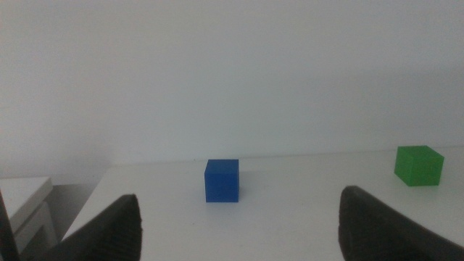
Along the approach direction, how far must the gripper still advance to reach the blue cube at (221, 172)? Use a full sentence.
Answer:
Along the gripper's pointing direction, the blue cube at (221, 172) lies ahead of the fingertips by 342 millimeters.
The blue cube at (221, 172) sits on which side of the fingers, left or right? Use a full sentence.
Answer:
To reach the blue cube at (221, 172), the hand has to go left.
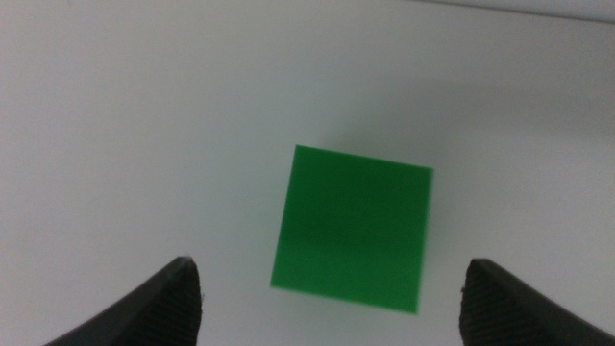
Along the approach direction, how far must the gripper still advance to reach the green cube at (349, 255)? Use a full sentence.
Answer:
Along the gripper's pointing direction, the green cube at (349, 255) lies ahead of the fingertips by 25 millimeters.
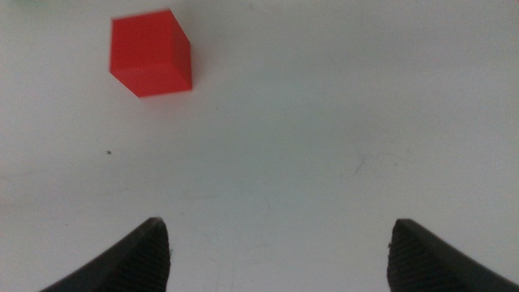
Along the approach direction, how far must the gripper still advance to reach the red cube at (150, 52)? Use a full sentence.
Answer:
Along the gripper's pointing direction, the red cube at (150, 52) lies ahead of the fingertips by 195 millimeters.
